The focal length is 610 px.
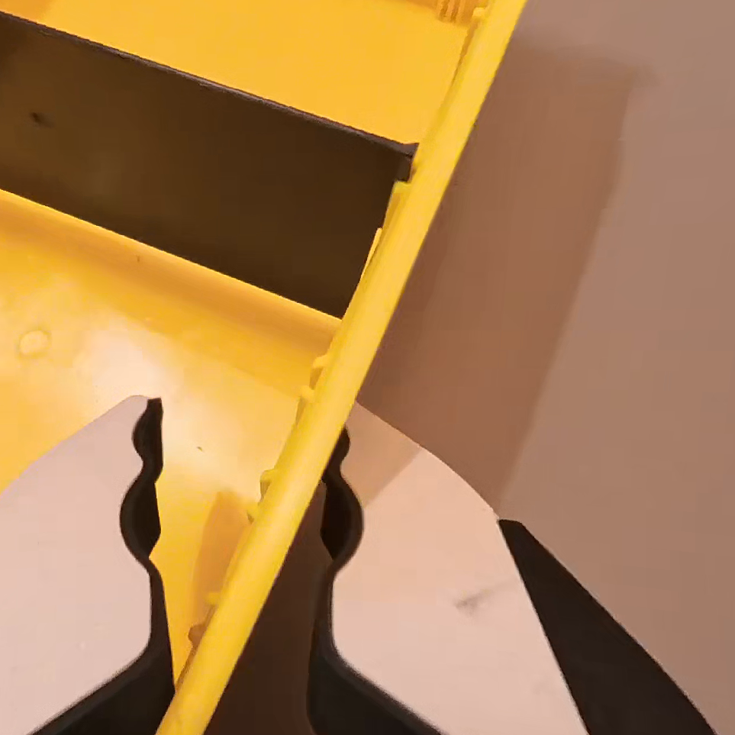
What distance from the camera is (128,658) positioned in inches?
2.47

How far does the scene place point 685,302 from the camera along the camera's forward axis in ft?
0.714

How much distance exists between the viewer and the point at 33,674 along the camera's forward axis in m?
0.059

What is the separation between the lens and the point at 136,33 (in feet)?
0.764

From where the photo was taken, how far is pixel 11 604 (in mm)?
67

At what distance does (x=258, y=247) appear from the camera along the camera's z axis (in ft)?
0.577

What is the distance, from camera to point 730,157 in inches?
9.49

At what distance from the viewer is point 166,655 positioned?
0.068 meters
